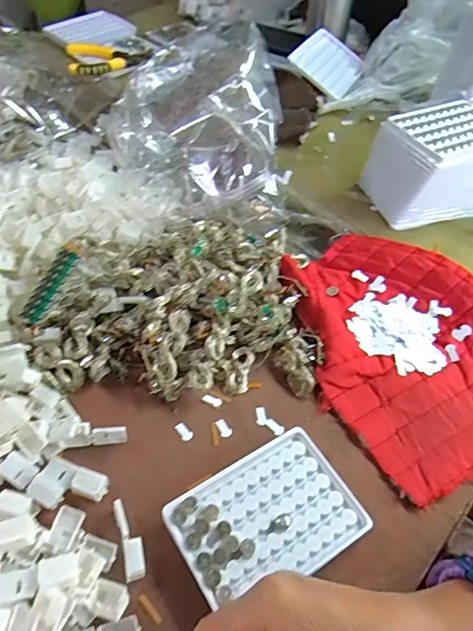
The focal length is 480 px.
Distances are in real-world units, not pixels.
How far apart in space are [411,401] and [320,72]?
0.57 meters

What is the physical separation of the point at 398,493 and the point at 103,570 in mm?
237

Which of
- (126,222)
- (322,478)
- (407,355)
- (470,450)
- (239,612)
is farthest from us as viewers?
(126,222)

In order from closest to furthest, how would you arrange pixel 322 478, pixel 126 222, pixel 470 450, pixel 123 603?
pixel 123 603 → pixel 322 478 → pixel 470 450 → pixel 126 222

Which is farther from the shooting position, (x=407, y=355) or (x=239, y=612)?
(x=407, y=355)

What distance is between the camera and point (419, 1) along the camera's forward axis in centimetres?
69.7

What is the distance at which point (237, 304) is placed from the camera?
0.48 m

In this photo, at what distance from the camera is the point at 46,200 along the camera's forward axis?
0.55m

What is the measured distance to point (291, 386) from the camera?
0.45 metres

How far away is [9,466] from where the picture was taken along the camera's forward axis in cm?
37.8

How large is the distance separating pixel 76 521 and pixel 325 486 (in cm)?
19.2

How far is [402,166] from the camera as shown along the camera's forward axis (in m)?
0.53

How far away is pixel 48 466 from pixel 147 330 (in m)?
0.14

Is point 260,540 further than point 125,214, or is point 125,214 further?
point 125,214

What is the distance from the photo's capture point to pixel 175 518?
0.35m

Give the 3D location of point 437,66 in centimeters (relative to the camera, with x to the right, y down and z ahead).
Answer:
(30.0, -37.1, 71.1)

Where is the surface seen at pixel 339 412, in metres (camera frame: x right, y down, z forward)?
(0.094, 0.089, 0.439)

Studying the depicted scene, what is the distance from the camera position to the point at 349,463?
16.24 inches

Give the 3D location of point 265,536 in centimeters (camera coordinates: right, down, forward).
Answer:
(2.1, 16.2, 35.1)

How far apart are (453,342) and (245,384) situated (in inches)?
8.61

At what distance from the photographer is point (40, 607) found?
30.7 centimetres

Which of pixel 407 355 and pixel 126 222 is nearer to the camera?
pixel 407 355

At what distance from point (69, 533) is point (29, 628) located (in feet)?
0.20
